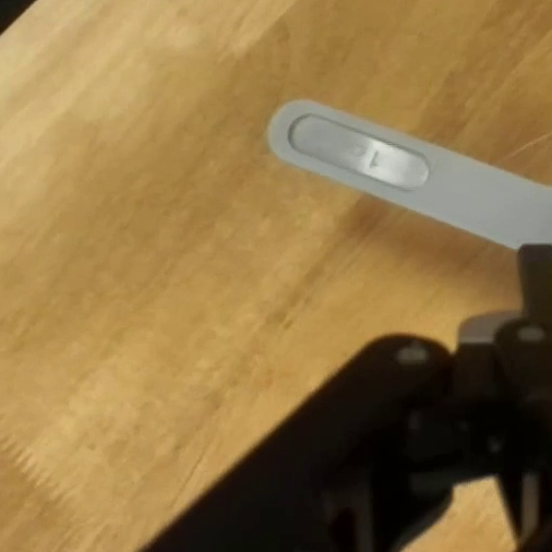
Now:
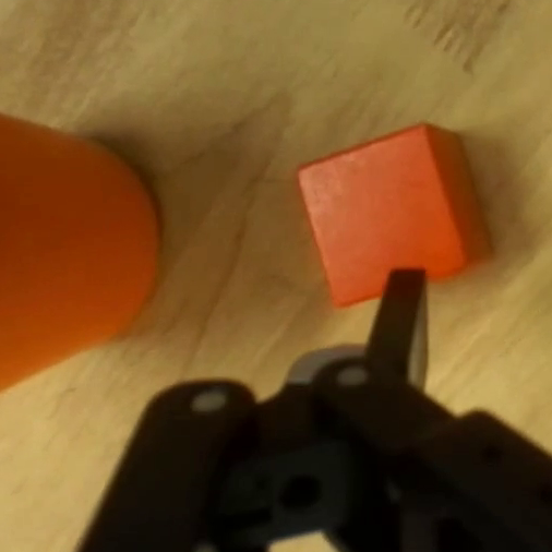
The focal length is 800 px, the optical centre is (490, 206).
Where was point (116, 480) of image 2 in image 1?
on the gripper
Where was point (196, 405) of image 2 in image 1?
on the gripper
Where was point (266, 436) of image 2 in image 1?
on the gripper
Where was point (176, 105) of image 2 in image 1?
out of view
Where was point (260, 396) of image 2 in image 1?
on the gripper
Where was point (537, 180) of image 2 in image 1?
out of view
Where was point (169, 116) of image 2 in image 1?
out of view
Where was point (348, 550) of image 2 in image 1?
on the gripper
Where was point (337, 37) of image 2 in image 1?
out of view
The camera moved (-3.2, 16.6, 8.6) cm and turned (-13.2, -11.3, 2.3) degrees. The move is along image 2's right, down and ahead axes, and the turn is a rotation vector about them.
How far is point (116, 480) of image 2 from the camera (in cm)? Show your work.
Match in image 1: it moves with the camera, so can't triangulate
Depth by eye: about 9.3 cm
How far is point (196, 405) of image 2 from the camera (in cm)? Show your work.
Match in image 1: it moves with the camera, so can't triangulate
Depth by eye: about 10.5 cm
